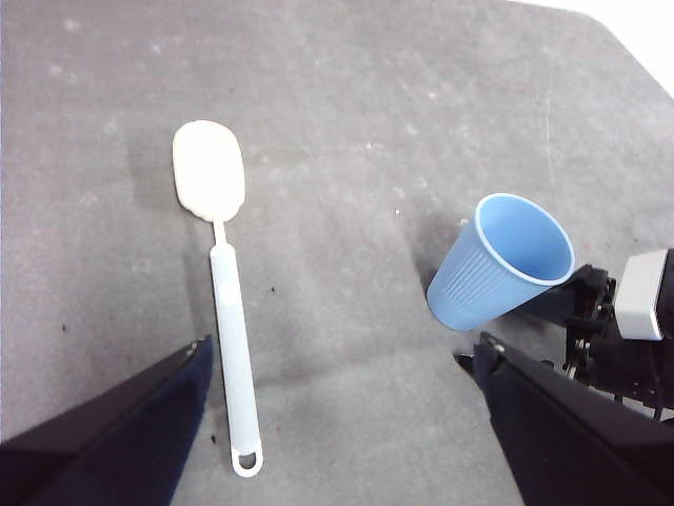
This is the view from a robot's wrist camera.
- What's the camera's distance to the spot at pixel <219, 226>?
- 15.2 inches.
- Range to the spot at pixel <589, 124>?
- 28.0 inches.
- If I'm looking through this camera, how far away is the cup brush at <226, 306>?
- 13.7 inches.
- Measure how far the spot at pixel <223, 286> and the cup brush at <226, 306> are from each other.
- 0.6 inches.
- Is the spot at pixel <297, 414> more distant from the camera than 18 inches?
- No.
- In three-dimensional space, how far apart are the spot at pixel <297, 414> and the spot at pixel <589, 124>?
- 24.5 inches.
